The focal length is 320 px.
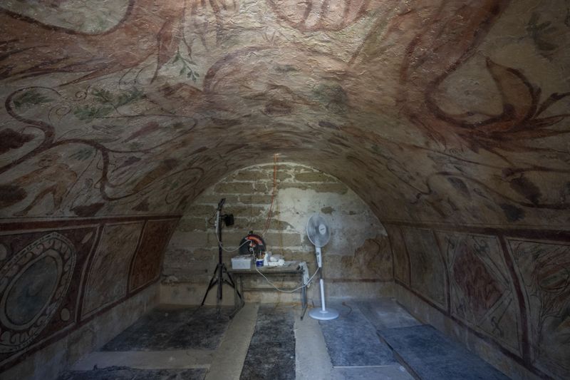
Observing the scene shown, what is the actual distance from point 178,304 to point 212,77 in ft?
18.6

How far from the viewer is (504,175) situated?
248 centimetres

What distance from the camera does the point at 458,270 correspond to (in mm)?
4250

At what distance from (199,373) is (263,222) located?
11.3 feet

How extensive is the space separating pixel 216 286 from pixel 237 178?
238 centimetres

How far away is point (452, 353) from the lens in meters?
4.06

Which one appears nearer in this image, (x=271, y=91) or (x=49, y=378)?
(x=271, y=91)

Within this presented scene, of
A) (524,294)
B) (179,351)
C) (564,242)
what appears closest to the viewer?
(564,242)

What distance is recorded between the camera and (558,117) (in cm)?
176

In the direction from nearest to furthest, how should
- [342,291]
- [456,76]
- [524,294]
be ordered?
[456,76] → [524,294] → [342,291]

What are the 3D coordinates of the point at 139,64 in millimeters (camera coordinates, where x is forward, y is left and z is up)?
(2156, 995, 857)

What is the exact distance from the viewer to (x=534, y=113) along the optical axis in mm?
1827

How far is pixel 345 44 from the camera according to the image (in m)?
2.08

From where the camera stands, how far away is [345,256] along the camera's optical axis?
6.89 meters

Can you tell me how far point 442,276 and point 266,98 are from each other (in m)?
3.74

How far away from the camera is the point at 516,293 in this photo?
318cm

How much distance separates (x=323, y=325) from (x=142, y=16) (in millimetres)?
5183

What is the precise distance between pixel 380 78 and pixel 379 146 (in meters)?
1.54

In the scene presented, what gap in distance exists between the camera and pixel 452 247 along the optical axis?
4215mm

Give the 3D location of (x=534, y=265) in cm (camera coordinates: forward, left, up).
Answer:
(289, -228, -69)

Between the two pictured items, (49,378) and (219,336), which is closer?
(49,378)

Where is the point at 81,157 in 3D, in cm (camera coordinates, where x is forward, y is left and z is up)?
(293, 189, 30)
